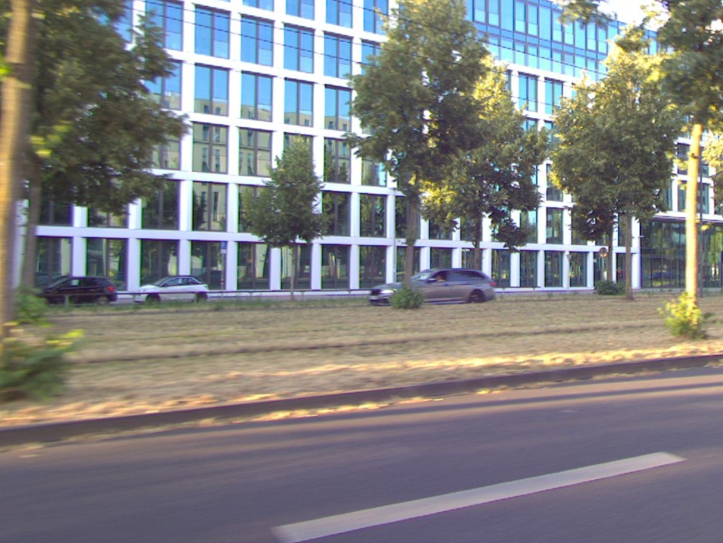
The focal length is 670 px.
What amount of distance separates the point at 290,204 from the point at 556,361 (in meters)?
23.5

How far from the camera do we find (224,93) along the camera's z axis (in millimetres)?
42662

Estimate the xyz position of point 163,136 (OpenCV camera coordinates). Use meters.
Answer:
(-4.86, -3.25, 17.59)

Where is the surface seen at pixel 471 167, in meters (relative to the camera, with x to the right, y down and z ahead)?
(5.81, -5.28, 34.69)

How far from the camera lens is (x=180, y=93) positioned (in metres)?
41.4

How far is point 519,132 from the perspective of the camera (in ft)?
106

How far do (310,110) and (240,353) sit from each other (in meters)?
36.3

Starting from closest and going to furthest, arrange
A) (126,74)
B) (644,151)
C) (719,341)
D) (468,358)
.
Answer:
1. (468,358)
2. (719,341)
3. (126,74)
4. (644,151)

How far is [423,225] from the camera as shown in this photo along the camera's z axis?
47.9m

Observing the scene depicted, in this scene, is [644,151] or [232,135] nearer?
[644,151]

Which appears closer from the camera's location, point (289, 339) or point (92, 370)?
point (92, 370)

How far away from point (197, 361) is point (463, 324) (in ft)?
21.4

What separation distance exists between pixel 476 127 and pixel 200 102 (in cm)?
2573

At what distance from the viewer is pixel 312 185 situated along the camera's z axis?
30565 mm

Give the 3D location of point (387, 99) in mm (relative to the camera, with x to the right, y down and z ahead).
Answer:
(810, -5059, 20400)

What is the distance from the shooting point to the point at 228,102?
139 ft

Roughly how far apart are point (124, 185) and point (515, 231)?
64.4 feet

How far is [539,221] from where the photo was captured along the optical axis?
5227 cm

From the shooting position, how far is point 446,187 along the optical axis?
3584cm

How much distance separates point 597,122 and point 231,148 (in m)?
25.0

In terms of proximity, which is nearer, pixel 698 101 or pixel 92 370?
pixel 92 370

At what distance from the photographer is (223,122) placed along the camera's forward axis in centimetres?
4256

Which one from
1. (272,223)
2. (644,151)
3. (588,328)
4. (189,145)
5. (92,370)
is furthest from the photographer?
(189,145)
